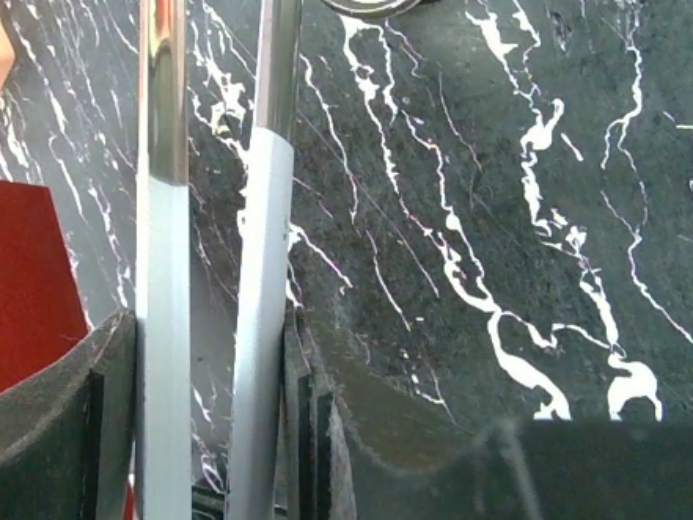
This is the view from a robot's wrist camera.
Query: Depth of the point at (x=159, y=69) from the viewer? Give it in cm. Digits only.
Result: 14.5
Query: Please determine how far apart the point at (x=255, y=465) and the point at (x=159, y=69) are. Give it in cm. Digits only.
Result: 8.6
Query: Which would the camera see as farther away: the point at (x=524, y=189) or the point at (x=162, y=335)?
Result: point at (x=524, y=189)
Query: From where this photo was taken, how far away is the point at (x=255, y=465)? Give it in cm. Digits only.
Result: 12.7
